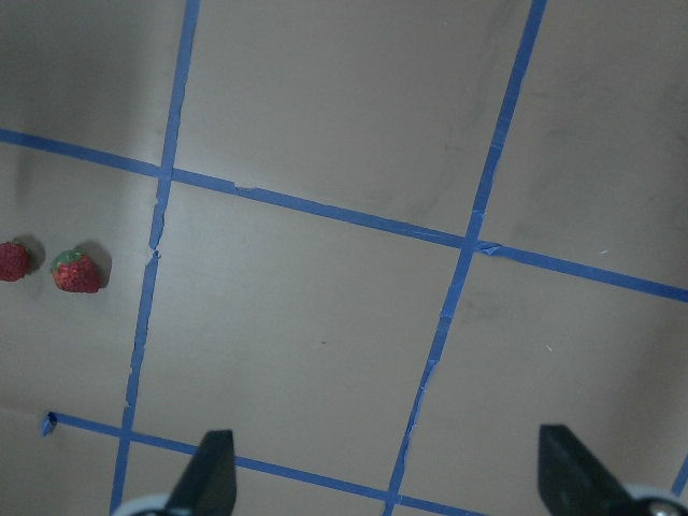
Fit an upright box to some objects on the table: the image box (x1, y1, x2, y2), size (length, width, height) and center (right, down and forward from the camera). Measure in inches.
- red strawberry: [51, 249, 102, 293]; [1.4, 1.0, 1.2]; [-8.2, 0.4, 15.6] in

